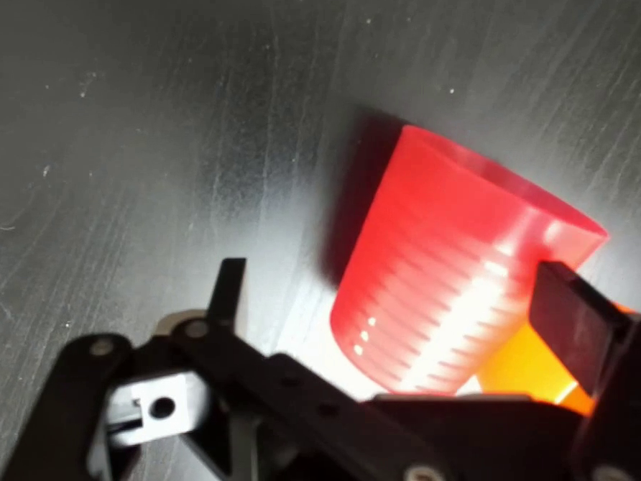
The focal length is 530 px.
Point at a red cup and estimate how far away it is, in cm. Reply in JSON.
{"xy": [465, 226], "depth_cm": 16.0}
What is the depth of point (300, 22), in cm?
20.8
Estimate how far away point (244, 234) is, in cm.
23.0
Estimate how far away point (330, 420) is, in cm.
8.2
